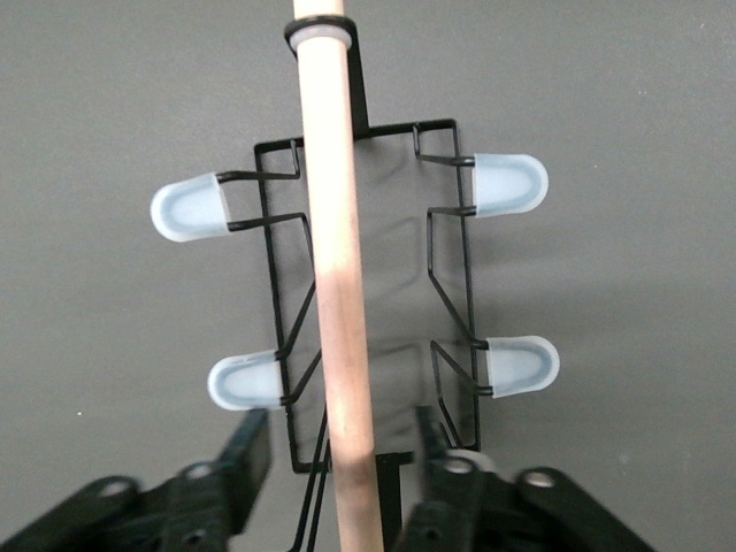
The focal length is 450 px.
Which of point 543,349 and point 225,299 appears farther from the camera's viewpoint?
point 225,299

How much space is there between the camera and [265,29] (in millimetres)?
283

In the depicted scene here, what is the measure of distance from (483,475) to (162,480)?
292mm

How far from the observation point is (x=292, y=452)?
0.32m

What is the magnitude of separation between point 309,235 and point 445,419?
0.16 meters

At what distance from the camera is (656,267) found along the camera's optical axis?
29.6 cm

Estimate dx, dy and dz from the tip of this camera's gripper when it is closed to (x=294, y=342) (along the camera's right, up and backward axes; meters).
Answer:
(-0.041, 0.021, -0.133)

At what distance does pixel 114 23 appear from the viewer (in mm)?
284

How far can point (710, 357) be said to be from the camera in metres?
0.30

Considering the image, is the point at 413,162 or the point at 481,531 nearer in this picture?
the point at 481,531

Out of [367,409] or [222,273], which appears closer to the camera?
[367,409]

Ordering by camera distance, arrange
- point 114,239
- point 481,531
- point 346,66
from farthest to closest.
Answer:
1. point 114,239
2. point 346,66
3. point 481,531

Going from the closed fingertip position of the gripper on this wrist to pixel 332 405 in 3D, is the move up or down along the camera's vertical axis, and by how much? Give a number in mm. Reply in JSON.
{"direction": "up", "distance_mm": 25}

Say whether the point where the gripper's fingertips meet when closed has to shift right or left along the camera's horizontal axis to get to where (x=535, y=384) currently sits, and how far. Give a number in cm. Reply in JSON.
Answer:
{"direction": "right", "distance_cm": 6.6}

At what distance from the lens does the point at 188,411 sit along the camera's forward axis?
0.32 meters

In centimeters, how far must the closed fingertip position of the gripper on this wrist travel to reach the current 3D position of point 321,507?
19.0

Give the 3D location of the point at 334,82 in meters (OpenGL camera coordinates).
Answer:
(-0.010, 0.054, -0.120)

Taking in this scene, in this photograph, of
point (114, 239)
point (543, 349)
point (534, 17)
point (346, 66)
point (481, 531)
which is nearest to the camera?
point (481, 531)

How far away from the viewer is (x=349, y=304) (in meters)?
0.13

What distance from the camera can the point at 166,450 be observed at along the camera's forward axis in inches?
12.56

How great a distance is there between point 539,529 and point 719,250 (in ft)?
0.94

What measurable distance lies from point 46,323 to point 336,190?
29.1 centimetres

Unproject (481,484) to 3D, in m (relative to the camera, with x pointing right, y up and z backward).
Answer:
(0.027, -0.050, -0.109)

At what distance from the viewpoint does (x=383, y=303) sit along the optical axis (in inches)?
11.92

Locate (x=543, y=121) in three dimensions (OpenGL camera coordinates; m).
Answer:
(0.111, 0.103, -0.286)

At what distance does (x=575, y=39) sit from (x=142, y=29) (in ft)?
0.91

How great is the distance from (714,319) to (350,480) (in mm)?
292
